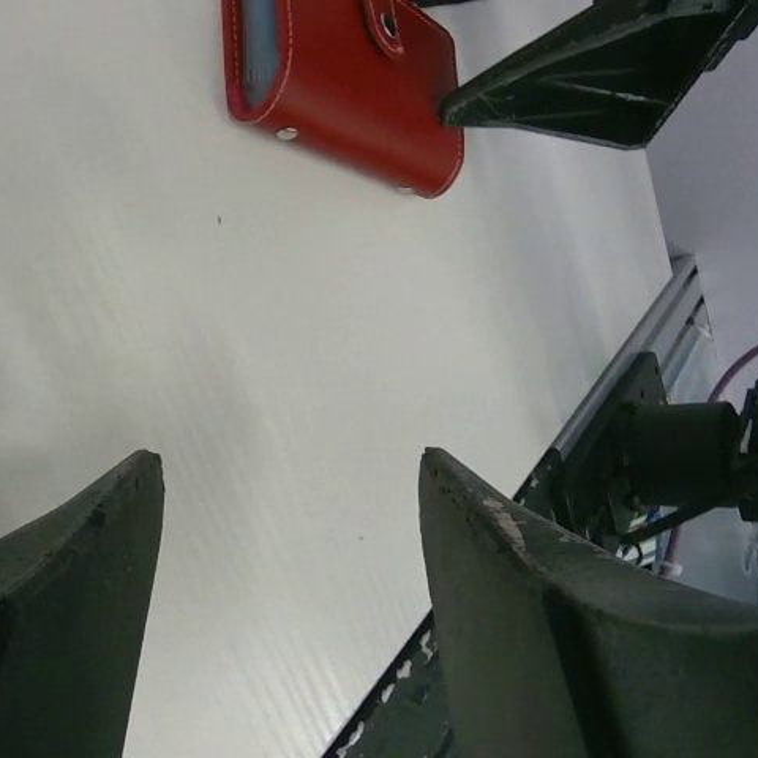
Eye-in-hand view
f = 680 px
Check the distance from my fingertips to the red card holder @ x=363, y=79. A rough figure will do. Tell me briefly. My estimate: 150 mm.
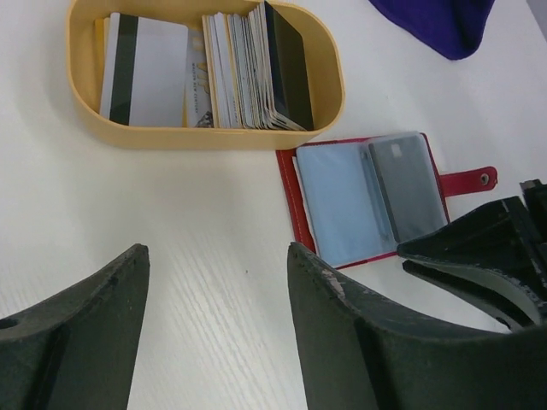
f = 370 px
Check the distance from my fingertips to the red card holder @ x=471, y=181. A rough figure will do. Tell me briefly. My estimate: 295 mm.
